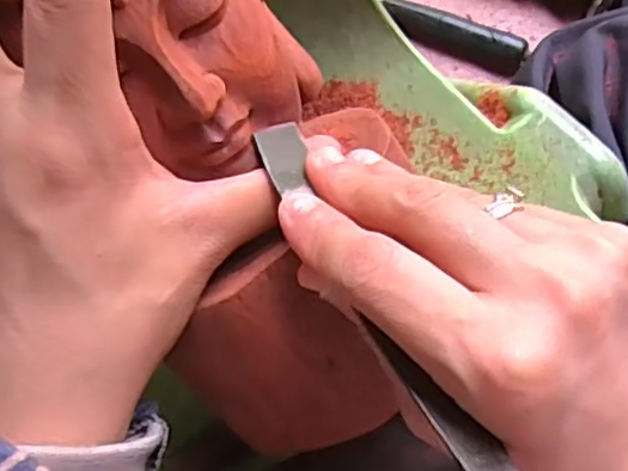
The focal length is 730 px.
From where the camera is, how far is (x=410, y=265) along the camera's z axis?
176 millimetres

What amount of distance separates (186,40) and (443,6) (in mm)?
498

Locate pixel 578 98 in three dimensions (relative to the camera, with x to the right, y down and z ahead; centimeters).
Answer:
(14.1, -7.3, 37.4)

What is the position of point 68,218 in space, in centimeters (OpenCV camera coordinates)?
(-6.0, -0.5, 19.3)

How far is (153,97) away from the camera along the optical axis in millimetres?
215

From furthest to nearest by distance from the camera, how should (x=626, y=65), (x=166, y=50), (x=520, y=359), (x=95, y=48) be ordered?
(x=626, y=65) → (x=166, y=50) → (x=95, y=48) → (x=520, y=359)

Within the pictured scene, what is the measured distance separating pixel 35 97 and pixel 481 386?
0.410ft

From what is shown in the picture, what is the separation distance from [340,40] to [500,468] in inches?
10.70

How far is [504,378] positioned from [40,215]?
4.66 inches

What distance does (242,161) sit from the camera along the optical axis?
0.767 ft

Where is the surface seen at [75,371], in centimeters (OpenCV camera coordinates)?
(-6.1, 3.5, 20.5)

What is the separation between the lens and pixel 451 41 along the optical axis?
2.084 ft

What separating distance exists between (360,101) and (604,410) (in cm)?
24.6

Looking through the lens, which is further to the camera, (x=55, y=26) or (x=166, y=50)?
(x=166, y=50)

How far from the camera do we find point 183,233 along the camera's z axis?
21.4 cm

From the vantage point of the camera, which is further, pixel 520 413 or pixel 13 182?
pixel 13 182

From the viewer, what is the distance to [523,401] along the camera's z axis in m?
0.162

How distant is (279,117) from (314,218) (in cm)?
4.8

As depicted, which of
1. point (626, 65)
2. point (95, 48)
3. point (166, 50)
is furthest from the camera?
point (626, 65)

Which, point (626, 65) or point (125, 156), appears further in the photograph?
point (626, 65)

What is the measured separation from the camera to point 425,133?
0.366 metres

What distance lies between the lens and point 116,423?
218 mm

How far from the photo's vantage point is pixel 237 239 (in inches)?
8.90
